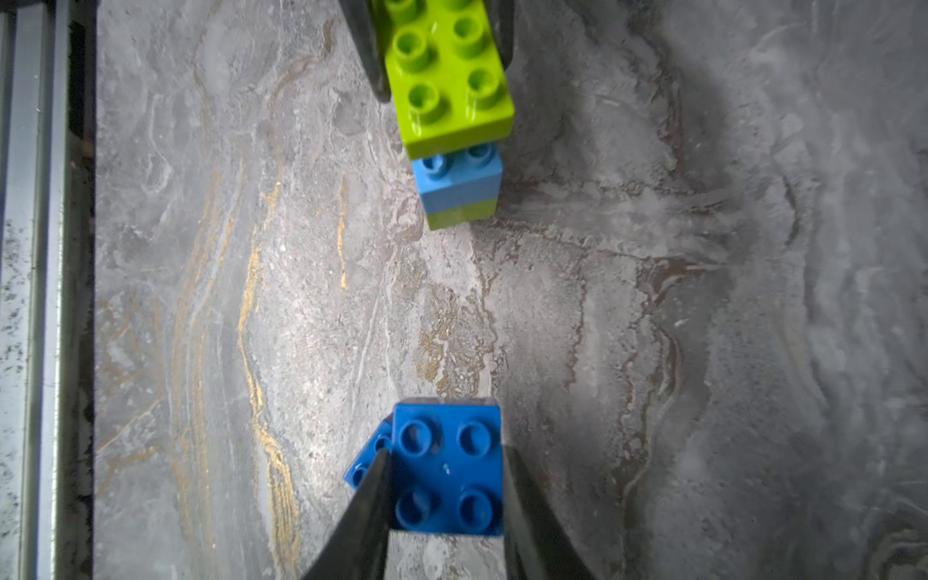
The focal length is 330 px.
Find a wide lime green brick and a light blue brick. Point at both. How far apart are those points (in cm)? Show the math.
Wide lime green brick: pixel (452, 99), depth ≈ 9.6 cm
Light blue brick: pixel (459, 178), depth ≈ 11.7 cm
Gap in the image plane ≈ 1.5 cm
Depth gap = 11.7 − 9.6 = 2.1 cm
Total distance = √(gap in the image plane² + depth gap²) = √(1.5² + 2.1²) = 2.6 cm
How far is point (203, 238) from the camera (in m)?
0.199
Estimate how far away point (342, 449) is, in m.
0.175
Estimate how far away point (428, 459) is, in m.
0.091
